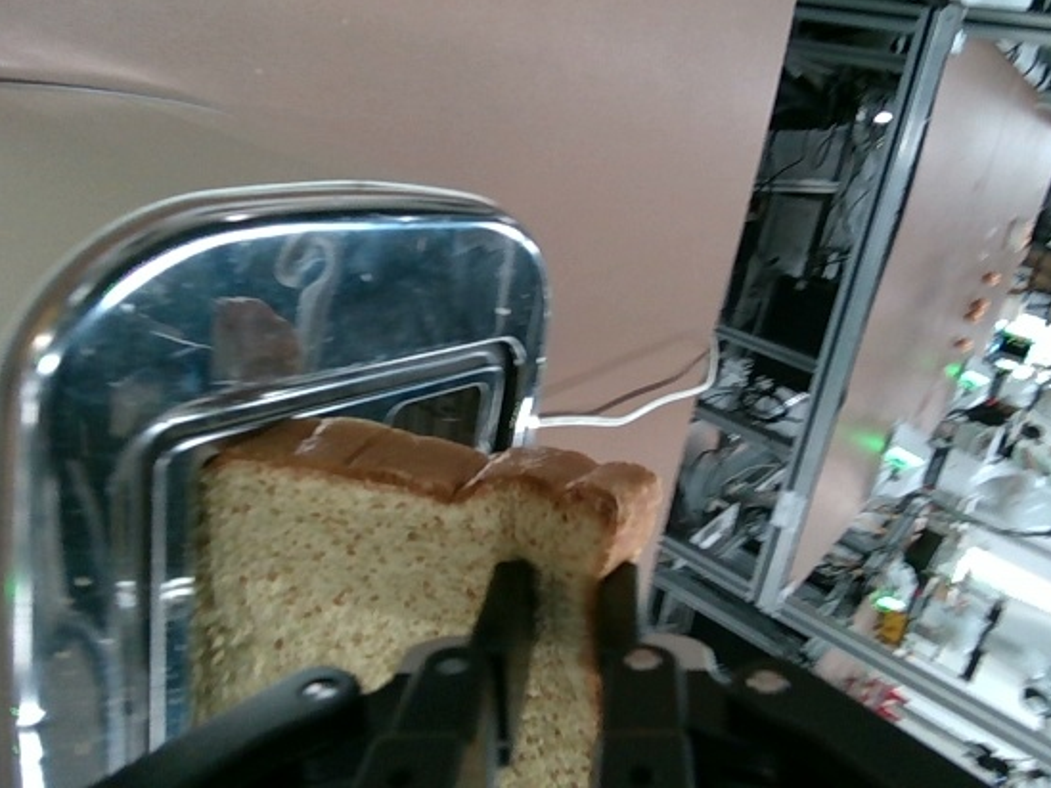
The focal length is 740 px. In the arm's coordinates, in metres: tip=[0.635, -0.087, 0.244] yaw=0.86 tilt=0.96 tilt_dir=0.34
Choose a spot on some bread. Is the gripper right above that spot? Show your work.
Bread: at (381, 588)
Spot straight below the gripper: (109, 294)
Offset right in the image: about -0.026 m, ignoring height (the point only appears right of the landing spot because of the viewpoint)
Offset up in the image: about 0.007 m, ignoring height (the point only appears below the landing spot because of the viewpoint)
Image right, in the arm's axes = (cos(yaw), sin(yaw)) = (cos(0.86), sin(0.86)) = (0.652, 0.758)
Image up, in the arm's axes = (-sin(yaw), cos(yaw)) = (-0.758, 0.652)
Move = offset right * image right + offset up * image up = -0.026 * (0.652, 0.758) + 0.007 * (-0.758, 0.652) = (-0.022, -0.015) m
New position = tip + move = (0.635, -0.087) + (-0.022, -0.015) = (0.613, -0.102) m
Distance to move = sqrt((-0.022)^2 + (-0.015)^2) = 0.027 m
Lined up (within 0.02 m)? 0.027 >= 0.02, so no
